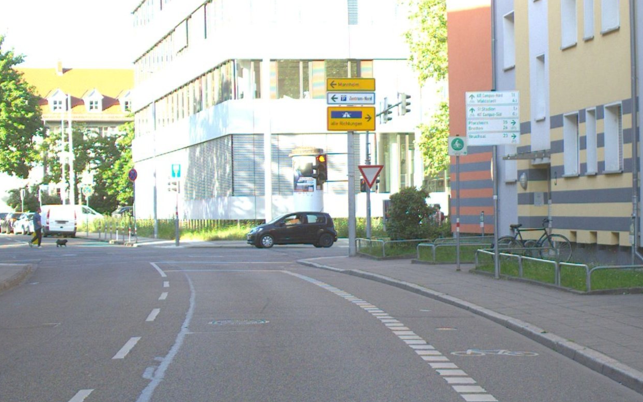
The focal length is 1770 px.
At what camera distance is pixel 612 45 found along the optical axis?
35.8 m

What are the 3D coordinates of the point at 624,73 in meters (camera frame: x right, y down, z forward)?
(5.97, -2.50, 34.88)

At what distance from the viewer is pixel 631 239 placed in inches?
1374

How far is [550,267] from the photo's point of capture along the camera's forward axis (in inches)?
1376

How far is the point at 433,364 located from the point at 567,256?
17.7m

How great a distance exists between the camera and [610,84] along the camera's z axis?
3597cm

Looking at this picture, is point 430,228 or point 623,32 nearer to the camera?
point 623,32

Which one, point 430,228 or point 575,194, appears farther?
point 430,228

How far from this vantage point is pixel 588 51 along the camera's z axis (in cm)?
3763

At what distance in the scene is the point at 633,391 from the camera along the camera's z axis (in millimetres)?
14461

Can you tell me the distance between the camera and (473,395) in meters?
14.0

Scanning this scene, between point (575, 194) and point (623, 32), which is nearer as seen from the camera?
point (623, 32)

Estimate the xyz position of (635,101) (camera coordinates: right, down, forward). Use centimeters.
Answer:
(608, -192, 3427)

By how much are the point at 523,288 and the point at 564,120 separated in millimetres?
11383

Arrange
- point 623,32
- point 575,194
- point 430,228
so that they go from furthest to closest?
point 430,228
point 575,194
point 623,32

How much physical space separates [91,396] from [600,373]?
4.81 metres

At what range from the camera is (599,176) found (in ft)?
121

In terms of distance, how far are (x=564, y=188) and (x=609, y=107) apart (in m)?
5.85

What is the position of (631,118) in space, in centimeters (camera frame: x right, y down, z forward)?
(618, -163, 3524)

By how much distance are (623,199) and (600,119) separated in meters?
2.25

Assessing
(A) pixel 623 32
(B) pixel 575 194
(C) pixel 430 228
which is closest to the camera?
(A) pixel 623 32

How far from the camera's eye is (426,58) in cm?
7448

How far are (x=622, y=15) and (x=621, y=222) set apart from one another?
410 centimetres
